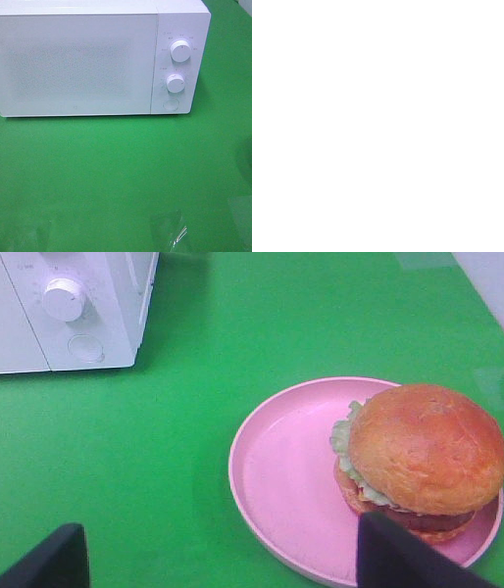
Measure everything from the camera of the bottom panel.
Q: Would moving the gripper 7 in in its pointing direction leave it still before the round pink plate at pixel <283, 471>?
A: yes
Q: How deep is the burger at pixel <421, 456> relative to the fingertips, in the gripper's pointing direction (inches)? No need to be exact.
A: That'd be 7 in.
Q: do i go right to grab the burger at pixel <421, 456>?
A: yes
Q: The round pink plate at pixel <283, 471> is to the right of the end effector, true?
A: yes
